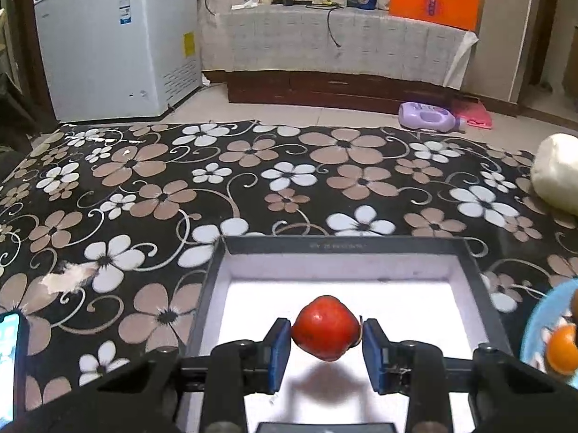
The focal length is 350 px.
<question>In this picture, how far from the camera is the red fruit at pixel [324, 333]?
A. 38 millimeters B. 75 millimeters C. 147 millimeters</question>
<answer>C. 147 millimeters</answer>
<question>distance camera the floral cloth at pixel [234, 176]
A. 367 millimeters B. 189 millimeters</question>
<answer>A. 367 millimeters</answer>
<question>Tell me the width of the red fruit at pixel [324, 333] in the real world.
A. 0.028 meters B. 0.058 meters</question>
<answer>A. 0.028 meters</answer>
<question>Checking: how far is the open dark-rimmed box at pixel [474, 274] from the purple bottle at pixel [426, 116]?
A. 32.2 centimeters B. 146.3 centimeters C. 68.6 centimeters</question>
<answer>B. 146.3 centimeters</answer>
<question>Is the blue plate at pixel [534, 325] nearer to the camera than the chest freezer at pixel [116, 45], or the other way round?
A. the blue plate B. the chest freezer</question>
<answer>A. the blue plate</answer>
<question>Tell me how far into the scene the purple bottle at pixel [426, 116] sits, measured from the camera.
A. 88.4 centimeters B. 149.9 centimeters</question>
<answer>B. 149.9 centimeters</answer>
